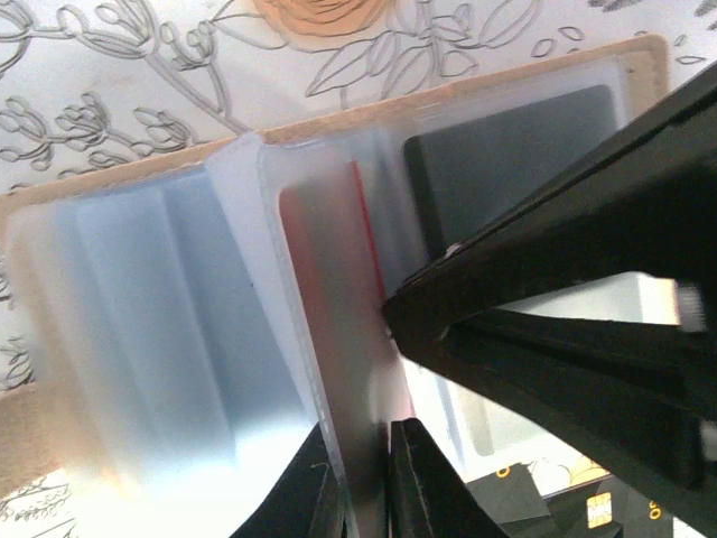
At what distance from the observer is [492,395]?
3.89 inches

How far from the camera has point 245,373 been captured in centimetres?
11.7

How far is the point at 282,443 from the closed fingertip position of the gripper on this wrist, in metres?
0.04

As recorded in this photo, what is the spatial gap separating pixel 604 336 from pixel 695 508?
33mm

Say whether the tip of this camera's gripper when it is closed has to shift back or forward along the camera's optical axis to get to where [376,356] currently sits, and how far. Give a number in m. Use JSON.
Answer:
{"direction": "forward", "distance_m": 0.021}

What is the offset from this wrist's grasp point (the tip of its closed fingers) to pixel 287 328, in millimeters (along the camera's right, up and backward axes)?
(-19, 20, -18)

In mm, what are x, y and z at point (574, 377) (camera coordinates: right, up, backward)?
(41, -20, -91)

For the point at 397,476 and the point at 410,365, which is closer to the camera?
the point at 397,476

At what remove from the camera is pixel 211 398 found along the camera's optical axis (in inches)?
4.59

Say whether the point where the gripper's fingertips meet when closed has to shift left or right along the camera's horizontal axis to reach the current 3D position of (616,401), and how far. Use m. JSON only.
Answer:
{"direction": "right", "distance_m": 0.043}

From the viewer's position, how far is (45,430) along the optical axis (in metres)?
0.11

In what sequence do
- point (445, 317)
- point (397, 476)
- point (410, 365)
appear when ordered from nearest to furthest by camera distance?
point (397, 476)
point (445, 317)
point (410, 365)

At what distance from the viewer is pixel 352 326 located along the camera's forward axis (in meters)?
0.11

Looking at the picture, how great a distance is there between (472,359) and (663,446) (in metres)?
0.04

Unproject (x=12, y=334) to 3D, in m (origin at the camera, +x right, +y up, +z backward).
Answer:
(-0.076, -0.014, -0.106)

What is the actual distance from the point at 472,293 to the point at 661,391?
0.04 meters

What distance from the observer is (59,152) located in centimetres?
10.2

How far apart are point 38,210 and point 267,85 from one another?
56 millimetres

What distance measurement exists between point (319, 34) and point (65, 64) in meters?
0.05

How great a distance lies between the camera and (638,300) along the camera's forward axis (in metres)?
0.14

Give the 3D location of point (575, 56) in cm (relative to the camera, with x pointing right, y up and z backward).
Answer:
(5.6, 5.4, -12.3)

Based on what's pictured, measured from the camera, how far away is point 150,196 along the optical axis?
0.349 ft

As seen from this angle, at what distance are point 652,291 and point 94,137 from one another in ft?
0.50

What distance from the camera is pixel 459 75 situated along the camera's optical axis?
0.385ft

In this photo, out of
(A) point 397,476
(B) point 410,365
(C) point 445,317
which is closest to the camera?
(A) point 397,476

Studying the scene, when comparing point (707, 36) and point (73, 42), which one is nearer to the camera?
point (73, 42)

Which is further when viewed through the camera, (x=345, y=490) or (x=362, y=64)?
(x=362, y=64)
